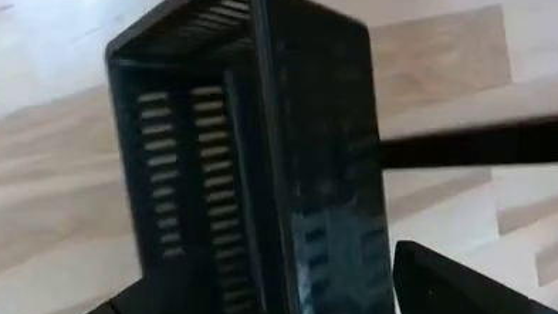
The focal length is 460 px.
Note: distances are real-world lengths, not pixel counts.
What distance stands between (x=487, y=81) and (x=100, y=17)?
21.8cm

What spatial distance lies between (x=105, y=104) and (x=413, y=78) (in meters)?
0.16

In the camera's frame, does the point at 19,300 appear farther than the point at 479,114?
No

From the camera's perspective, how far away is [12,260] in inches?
7.07

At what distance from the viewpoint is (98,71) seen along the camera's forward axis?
0.19m

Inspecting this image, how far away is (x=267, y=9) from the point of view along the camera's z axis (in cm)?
10.7

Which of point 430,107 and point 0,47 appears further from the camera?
point 430,107

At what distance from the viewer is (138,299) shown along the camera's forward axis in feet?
0.24

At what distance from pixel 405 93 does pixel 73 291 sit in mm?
194

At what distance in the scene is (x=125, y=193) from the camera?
0.641 ft

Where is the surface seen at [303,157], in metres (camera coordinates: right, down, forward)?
(0.006, 0.000, 0.111)

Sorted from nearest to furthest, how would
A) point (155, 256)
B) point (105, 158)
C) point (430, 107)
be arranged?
1. point (155, 256)
2. point (105, 158)
3. point (430, 107)

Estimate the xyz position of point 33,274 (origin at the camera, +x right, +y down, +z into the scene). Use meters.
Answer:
(-0.102, 0.049, 0.183)

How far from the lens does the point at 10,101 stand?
179mm

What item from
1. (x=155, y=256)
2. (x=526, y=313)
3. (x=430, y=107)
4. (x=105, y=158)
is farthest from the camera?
(x=430, y=107)

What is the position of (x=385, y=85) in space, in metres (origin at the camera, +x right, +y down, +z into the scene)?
(0.057, -0.038, 0.252)

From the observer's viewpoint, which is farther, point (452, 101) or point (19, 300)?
point (452, 101)

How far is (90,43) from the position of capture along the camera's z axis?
0.19m

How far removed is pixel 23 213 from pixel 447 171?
0.21m

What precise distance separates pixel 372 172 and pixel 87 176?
0.399ft

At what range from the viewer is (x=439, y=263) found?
91 millimetres

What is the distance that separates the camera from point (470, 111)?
27.6 centimetres

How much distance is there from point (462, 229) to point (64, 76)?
0.731 ft
